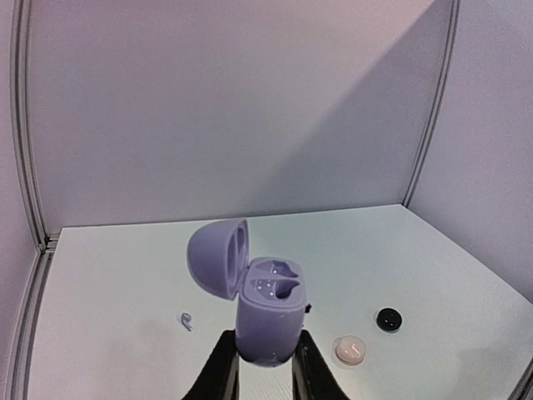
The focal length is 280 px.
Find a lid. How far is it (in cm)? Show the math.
Location: (219, 247)
Endpoints: (218, 222), (218, 296)
Size in pixels = 296 - 222 = 74 px
Physical size ≈ 2.3 cm
Depth = focal length × physical size / size in pixels = 280 × 2.3 / 74 = 8.7 cm
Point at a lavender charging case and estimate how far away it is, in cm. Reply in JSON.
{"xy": [269, 285], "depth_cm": 8.5}
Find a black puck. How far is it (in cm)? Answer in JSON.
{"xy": [389, 318], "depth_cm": 45.7}
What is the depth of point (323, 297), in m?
0.511
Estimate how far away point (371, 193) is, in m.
0.933
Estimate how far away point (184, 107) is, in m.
0.557
